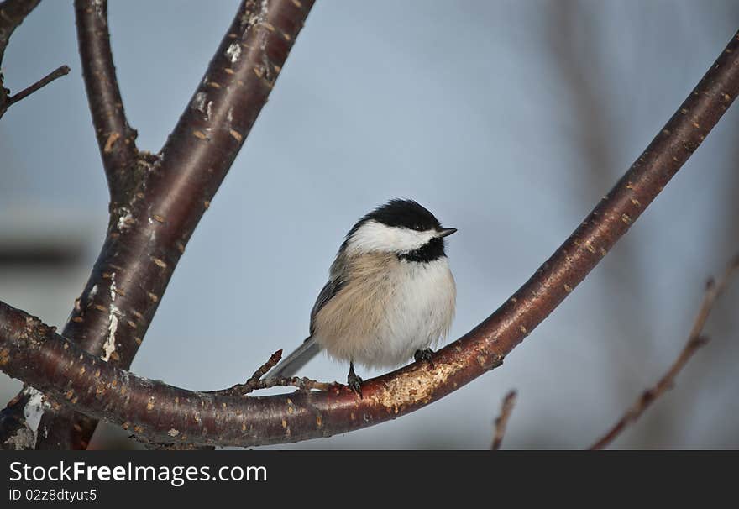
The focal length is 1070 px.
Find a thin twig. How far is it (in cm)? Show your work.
Position in the image: (270, 382)
Edge pixels: (208, 392), (332, 384)
Apparent size = √((332 − 208)² + (392 − 384)²) = 124 px
Real size ≈ 4.8 cm
Depth = focal length × real size ÷ apparent size = 1070 × 4.8 ÷ 124 = 41.4 cm
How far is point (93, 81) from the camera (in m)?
0.485
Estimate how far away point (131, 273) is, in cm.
46.5
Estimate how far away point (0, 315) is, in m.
0.369
